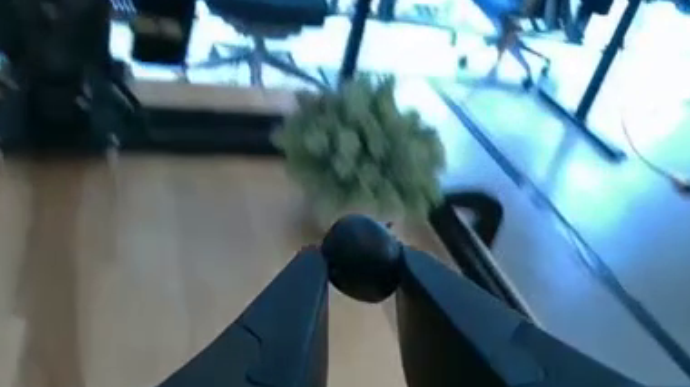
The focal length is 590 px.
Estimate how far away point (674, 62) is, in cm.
487.7
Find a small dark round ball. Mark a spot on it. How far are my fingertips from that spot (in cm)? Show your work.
Where the fingertips would meet: at (368, 275), depth: about 10.9 cm
Small dark round ball: at (360, 244), depth: about 10.9 cm
Forward = object depth - fingertip depth = 10.9 - 10.9 = 0.0 cm
Right of the fingertips: about -0.2 cm
Down from the fingertips: about -0.6 cm
Total distance = sqrt(forward^2 + right^2 + down^2) = sqrt(0.0^2 + (-0.2)^2 + (-0.6)^2) = 0.6 cm
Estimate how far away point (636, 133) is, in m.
3.441
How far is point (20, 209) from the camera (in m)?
0.517
